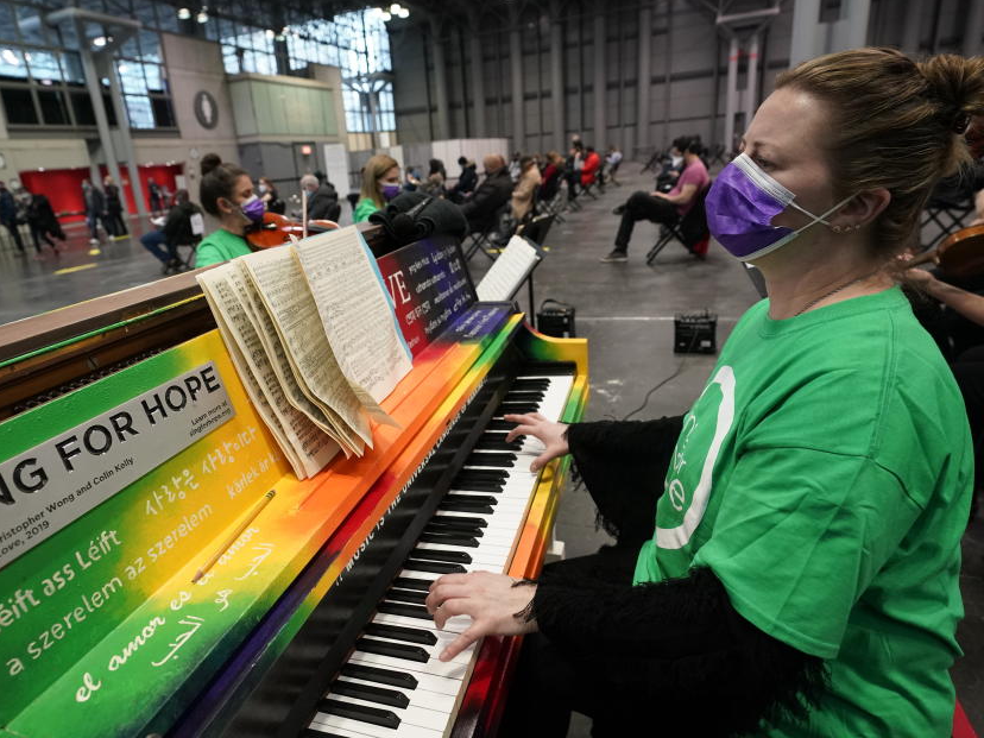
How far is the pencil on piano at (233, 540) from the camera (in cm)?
109.5
